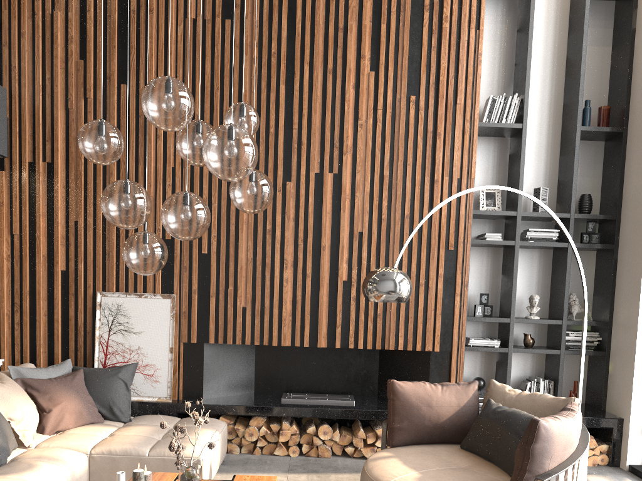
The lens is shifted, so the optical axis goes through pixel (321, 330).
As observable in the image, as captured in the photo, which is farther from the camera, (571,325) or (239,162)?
(571,325)

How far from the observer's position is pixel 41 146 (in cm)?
500

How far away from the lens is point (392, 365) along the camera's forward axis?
552cm

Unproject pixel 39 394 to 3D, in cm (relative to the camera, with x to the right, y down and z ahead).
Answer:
(-219, 51, 426)

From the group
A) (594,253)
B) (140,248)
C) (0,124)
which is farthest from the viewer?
(594,253)

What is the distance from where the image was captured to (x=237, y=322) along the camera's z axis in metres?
5.12

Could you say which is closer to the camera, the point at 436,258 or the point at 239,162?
the point at 239,162

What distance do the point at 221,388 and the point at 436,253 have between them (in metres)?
2.43

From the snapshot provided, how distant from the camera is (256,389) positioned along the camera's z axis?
565cm

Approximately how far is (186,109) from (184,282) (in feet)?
9.60

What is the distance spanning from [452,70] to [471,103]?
338 mm

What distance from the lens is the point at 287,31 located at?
4945mm

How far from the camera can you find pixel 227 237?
16.7 feet

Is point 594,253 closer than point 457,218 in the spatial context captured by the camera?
No

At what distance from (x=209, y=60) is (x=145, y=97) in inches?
120

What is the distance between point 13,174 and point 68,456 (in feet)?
9.33

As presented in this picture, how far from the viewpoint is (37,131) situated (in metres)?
4.97

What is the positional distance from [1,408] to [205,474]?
1.48 metres

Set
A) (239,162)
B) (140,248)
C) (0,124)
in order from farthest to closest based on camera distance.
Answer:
(0,124) > (140,248) > (239,162)

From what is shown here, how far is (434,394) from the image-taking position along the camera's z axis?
164 inches

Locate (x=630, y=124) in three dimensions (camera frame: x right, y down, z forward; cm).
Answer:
(289, -192, 513)

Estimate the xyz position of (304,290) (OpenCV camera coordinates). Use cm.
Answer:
(-16, -37, 513)

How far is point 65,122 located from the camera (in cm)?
500
